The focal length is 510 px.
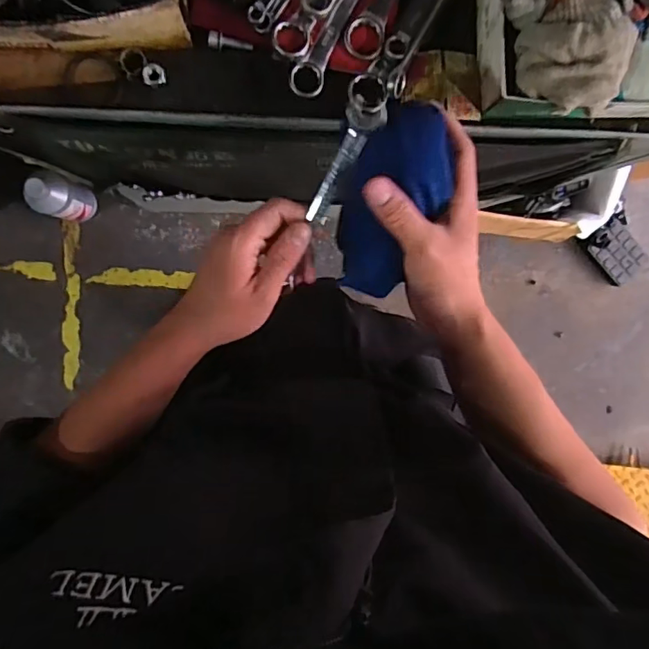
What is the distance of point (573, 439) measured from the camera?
38.0cm

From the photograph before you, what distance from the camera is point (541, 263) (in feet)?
4.87

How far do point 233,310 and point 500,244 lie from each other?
130.9 cm

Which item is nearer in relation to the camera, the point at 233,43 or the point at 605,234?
the point at 233,43

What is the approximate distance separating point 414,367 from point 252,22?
321 millimetres

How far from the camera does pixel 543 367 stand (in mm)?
1559

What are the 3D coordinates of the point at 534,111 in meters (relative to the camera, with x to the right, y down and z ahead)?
(0.173, -0.176, 0.419)

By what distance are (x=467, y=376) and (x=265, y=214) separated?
19.1 cm

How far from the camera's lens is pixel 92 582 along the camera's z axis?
8.07 inches

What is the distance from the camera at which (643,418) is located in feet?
5.13

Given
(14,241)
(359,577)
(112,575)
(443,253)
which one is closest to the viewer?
(359,577)

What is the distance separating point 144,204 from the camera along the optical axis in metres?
1.31

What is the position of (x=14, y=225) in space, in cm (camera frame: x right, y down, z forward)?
(-82.7, -26.4, 135.2)

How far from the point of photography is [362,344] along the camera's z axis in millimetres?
455

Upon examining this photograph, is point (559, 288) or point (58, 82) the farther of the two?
point (559, 288)

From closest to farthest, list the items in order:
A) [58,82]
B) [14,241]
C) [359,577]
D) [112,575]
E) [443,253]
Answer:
[359,577]
[112,575]
[443,253]
[58,82]
[14,241]

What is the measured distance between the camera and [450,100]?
1.421 ft

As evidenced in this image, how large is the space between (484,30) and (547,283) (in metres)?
1.20

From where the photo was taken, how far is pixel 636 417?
1.56 metres

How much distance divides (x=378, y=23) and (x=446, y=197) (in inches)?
6.74

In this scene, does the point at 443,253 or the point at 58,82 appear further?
the point at 58,82

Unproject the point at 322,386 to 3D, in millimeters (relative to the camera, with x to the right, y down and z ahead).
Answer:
(-2, 46, 379)

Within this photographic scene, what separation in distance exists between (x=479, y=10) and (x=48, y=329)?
133.4 cm
